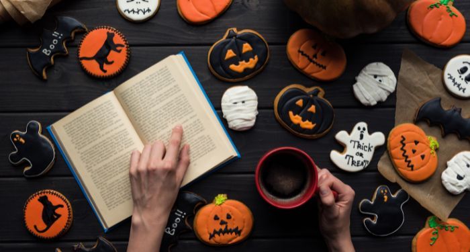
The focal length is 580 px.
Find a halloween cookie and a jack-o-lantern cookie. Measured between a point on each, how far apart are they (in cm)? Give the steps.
Halloween cookie: pixel (53, 44), depth ≈ 92.0 cm
Jack-o-lantern cookie: pixel (315, 55), depth ≈ 91.9 cm
Difference across the image ≈ 41.6 cm
Depth difference = 92.0 − 91.9 = 0.1 cm
Straight-line distance = √(difference across the image² + depth difference²) = √(41.6² + 0.1²) = 41.6 cm
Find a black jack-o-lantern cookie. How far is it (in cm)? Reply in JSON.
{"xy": [238, 55], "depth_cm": 91.6}
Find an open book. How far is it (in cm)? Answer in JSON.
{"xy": [137, 127], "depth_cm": 90.8}
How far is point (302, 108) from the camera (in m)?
0.916
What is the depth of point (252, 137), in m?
0.923
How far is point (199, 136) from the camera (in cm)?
91.0
